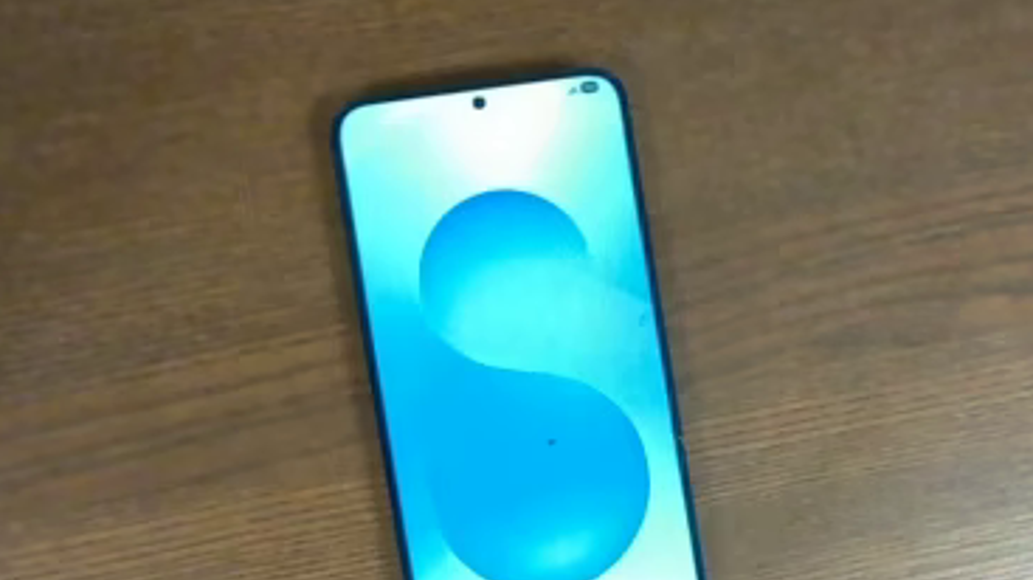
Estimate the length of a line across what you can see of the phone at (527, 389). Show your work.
True span: about 7.4 cm
Edge pixels: (381, 413), (668, 366)
Span in pixels = sqrt((668 - 381)^2 + (413 - 366)^2) = 291 px
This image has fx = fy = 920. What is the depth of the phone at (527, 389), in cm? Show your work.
Distance from the camera = focal length * true span / span in pixels = 920 * 7.4 / 291 = 23.4 cm
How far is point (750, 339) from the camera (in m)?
0.250
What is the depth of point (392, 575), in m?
0.237
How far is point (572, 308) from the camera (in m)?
0.236
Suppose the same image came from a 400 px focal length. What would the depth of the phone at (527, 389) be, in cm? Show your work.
Distance from the camera = focal length * true span / span in pixels = 400 * 7.4 / 291 = 10.2 cm
